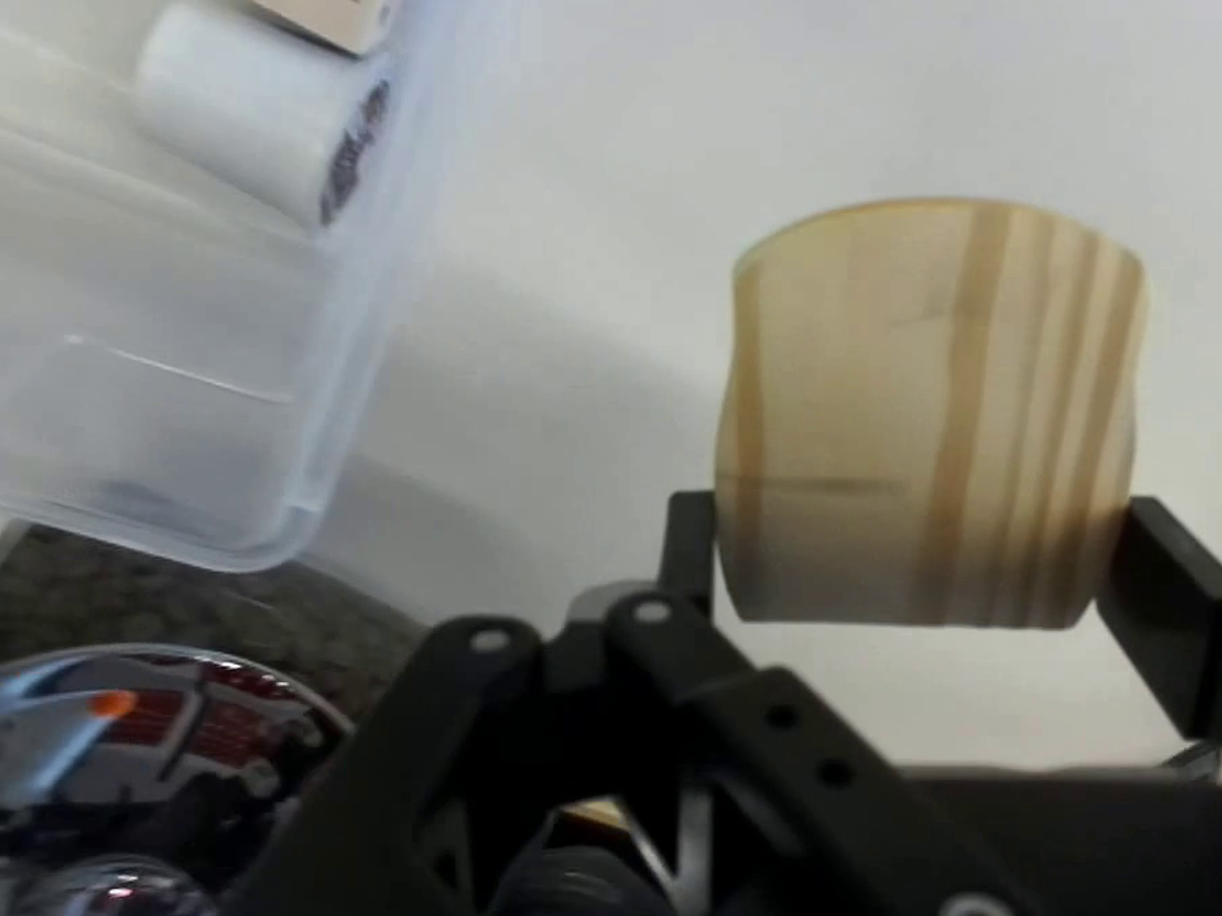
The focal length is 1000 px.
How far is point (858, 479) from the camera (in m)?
0.148
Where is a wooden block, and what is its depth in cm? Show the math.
Position in the image: (924, 438)
Opposite edges: (725, 405), (1131, 418)
Size in pixels = √((1131 - 725)² + (418 - 405)²) = 406 px
Actual size ≈ 6.0 cm
Depth = focal length × actual size / size in pixels = 1000 × 6.0 / 406 = 14.8 cm
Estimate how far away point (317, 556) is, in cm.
35.0
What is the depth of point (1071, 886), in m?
0.082
